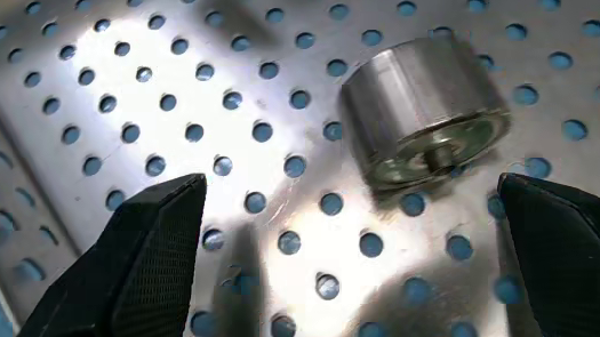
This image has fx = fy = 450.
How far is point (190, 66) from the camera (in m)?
0.143
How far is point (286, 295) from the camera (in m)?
0.111
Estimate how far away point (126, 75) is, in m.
0.146
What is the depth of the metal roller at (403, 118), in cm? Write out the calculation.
True size ≈ 3.3 cm
Edges: (351, 145), (487, 77)
Size in the image = √((487 − 351)² + (145 − 77)²) = 152 px
Distance = focal length × true size / size in the image = 450 × 3.3 / 152 = 9.8 cm
